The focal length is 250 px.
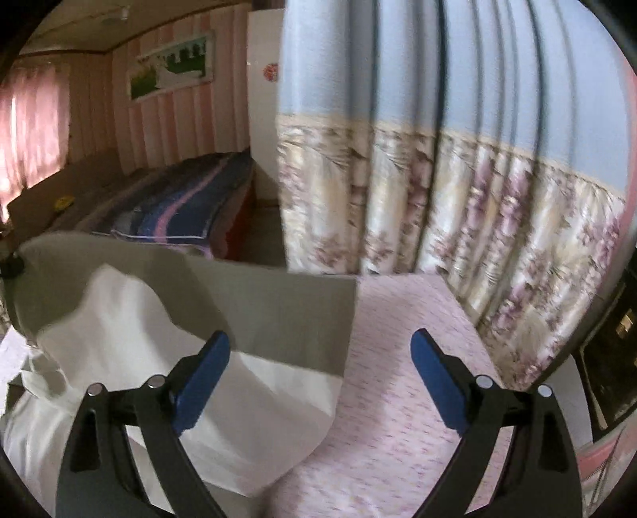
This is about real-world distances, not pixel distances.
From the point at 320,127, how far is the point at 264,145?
2223 millimetres

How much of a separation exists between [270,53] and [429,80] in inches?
90.43

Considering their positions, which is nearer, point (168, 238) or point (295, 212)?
point (295, 212)

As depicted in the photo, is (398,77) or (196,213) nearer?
(398,77)

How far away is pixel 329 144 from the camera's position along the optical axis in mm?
274

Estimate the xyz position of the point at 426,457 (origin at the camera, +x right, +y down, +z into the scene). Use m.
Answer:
(0.101, 0.184, 0.159)

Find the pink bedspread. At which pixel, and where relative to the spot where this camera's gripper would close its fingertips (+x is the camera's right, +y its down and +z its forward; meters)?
[398, 399], offset (0.082, 0.107, 0.090)

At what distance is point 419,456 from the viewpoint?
0.161m

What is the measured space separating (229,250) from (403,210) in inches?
49.65

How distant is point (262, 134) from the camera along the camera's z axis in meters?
2.114

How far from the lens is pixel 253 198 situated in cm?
234.1

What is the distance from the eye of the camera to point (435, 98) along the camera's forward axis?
0.858 feet

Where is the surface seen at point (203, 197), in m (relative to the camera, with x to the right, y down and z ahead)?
(-0.703, -0.393, 1.337)

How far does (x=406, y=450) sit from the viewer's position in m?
0.169

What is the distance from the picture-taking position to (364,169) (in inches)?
12.73

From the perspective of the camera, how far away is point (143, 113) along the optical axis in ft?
7.057

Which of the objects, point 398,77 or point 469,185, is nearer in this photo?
point 398,77

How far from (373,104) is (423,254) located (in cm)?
26.8
